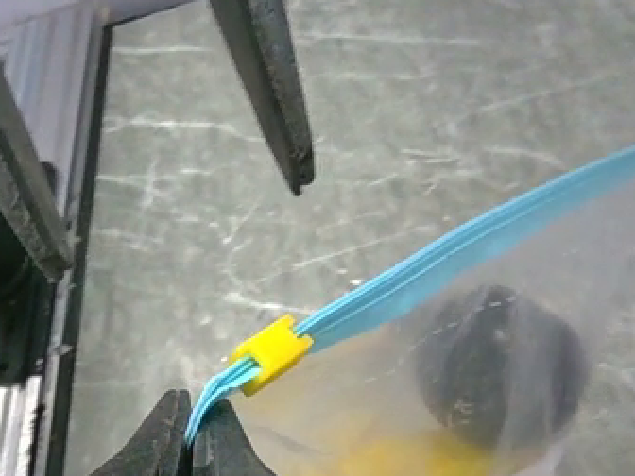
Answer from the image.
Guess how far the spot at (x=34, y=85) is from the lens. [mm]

Somewhere near 691 mm.

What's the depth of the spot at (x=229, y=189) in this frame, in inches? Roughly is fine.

It's about 22 in away.

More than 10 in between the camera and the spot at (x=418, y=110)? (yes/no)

Yes

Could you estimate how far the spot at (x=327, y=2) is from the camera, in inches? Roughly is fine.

I'd say 25 in.

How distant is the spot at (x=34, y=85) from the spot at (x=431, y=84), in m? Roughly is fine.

Close to 0.37 m.

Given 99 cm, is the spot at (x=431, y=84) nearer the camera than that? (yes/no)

Yes

